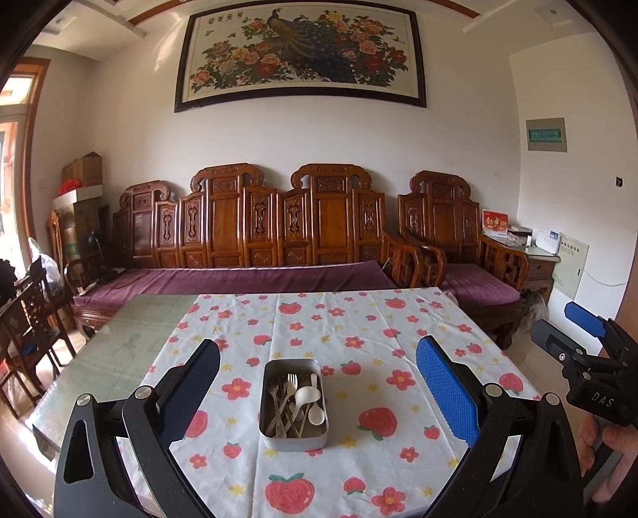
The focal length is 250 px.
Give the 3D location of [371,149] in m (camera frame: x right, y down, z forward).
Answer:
(0.354, -0.818, 1.481)

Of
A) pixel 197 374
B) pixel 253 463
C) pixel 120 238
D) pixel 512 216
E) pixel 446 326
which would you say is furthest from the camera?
pixel 512 216

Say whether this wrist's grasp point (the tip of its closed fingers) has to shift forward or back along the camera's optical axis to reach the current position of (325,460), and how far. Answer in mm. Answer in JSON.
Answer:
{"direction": "forward", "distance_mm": 207}

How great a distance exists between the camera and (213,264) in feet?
5.075

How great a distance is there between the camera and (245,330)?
71.8 centimetres

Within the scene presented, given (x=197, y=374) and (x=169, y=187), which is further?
(x=169, y=187)

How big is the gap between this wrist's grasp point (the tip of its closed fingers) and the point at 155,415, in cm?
9.2

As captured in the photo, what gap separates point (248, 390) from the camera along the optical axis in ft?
1.626

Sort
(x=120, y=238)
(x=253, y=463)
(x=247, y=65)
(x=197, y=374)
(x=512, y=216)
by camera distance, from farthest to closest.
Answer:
(x=512, y=216) → (x=120, y=238) → (x=247, y=65) → (x=253, y=463) → (x=197, y=374)

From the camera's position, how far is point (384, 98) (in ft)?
4.376

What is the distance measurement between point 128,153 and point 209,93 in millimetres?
815

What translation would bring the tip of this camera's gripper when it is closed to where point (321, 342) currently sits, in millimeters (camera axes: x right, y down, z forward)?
(9, 167, 540)

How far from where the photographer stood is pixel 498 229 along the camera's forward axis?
5.132 ft

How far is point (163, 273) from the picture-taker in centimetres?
141.8

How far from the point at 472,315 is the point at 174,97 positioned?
2.413 meters

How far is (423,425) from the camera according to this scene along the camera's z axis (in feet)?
1.286

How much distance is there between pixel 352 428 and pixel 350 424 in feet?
0.035

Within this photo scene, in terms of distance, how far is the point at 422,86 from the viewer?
128.7cm

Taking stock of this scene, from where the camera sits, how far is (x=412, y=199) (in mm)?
1552

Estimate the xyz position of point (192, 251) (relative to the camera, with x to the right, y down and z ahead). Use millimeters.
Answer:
(-865, -134, 1526)

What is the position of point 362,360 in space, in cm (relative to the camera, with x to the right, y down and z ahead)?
(11.3, 23.1, 59.5)

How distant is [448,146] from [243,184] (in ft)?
4.906

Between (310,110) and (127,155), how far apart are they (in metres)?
1.479

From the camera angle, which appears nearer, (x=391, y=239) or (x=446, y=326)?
(x=446, y=326)

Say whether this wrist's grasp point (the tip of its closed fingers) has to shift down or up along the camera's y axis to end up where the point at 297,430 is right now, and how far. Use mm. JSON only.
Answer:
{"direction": "down", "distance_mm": 271}

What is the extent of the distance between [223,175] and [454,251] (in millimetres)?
1699
